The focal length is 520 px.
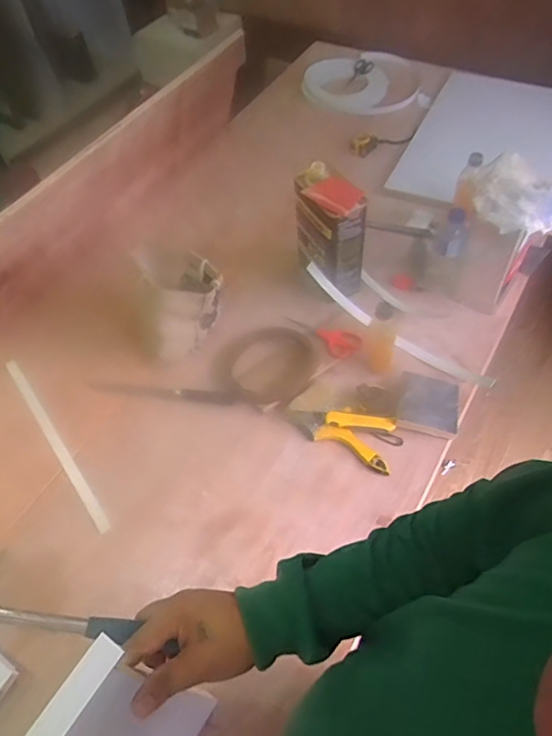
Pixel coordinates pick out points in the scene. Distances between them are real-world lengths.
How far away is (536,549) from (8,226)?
107.4 cm

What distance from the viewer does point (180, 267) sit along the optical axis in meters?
1.132

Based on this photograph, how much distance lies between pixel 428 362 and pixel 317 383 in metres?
0.224

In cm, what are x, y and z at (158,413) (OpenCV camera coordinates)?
(-23.5, 9.1, 103.6)

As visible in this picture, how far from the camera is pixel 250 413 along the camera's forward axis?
1011mm

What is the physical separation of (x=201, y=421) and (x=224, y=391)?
0.247ft

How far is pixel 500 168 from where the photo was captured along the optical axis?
0.931 metres

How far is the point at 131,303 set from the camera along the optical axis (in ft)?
3.456

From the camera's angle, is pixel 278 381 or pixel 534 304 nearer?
pixel 278 381

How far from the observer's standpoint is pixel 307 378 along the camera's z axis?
3.388 feet

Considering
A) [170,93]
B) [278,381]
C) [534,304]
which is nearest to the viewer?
[278,381]

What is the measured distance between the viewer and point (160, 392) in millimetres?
1058

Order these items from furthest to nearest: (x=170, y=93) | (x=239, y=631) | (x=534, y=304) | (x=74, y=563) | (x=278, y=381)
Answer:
(x=534, y=304)
(x=170, y=93)
(x=278, y=381)
(x=74, y=563)
(x=239, y=631)

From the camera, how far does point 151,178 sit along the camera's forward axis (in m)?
1.310

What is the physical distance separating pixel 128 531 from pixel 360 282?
2.273 ft

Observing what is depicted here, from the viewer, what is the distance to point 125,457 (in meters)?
0.994

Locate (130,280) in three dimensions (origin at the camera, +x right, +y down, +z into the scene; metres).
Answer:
(-0.299, -0.179, 1.064)

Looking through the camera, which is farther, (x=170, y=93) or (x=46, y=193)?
(x=170, y=93)

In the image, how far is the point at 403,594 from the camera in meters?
0.446

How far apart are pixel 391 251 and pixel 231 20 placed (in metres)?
1.788

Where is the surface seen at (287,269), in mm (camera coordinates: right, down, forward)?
(30, -249, 1308)

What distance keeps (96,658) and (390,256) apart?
3.394 feet

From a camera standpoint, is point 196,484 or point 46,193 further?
point 46,193
